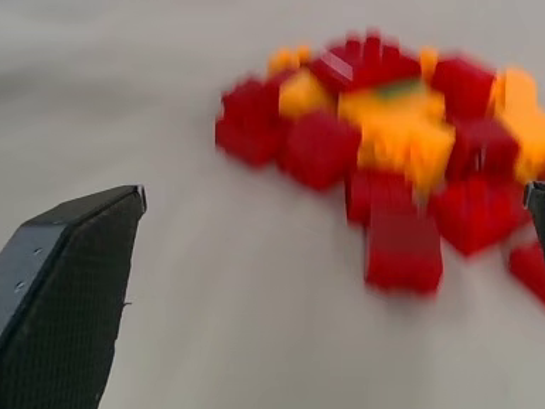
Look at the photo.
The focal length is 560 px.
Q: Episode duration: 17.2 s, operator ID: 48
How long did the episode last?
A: The episode lasted 17.2 s.
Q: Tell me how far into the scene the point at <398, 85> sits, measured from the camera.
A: Approximately 0.319 metres
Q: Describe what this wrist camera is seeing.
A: A loose pile of red and yellow-orange block-like pieces sits on a pale, plain surface, with a small patch of green among them. Dark gripper fingers show at the left and right edges. The picture is blurry, especially around the pile.
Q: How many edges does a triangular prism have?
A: A triangular prism has nine edges.
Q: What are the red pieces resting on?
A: A pale, plain surface
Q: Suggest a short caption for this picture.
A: Gripper near a colourful pile of blocks
